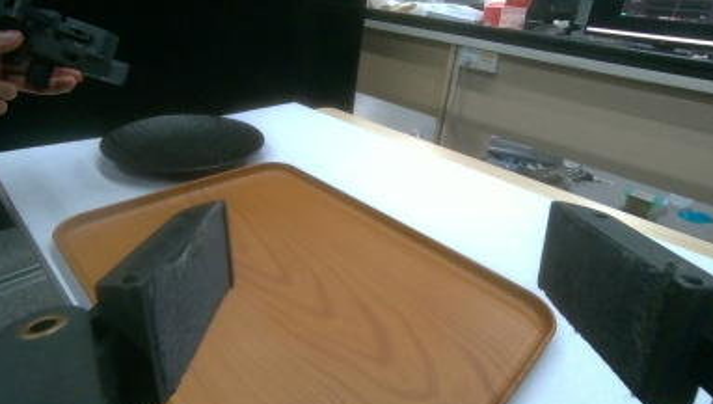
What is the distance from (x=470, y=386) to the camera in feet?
0.88

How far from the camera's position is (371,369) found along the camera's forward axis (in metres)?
0.27

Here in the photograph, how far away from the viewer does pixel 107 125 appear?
81.8cm

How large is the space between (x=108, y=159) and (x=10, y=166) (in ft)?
0.36

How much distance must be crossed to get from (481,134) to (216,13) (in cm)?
98.8

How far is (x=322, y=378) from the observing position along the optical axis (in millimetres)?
260

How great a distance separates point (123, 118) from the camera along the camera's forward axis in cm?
84.0

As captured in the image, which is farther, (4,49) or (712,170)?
(712,170)

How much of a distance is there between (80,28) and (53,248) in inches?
7.51

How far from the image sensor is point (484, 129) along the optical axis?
1.48m

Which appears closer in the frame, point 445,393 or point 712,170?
point 445,393

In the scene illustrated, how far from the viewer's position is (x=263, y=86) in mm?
1077

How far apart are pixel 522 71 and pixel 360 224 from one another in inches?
45.15

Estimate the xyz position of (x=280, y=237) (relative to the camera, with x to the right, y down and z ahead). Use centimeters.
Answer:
(-7.4, 3.4, 38.9)

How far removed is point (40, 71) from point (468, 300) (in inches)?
17.60

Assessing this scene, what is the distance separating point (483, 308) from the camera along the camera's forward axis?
33.4 centimetres

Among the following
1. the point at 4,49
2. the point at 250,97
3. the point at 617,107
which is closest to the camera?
the point at 4,49

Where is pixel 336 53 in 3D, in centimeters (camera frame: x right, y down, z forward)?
(-6.2, -45.0, 121.0)

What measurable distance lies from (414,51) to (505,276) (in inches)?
51.20

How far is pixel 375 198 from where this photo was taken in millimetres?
483

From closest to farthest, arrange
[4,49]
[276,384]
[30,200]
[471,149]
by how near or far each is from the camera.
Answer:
[276,384], [4,49], [30,200], [471,149]

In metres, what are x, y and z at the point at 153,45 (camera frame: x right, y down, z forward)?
(-0.431, -0.332, 0.839)

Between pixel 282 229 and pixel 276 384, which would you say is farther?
pixel 282 229
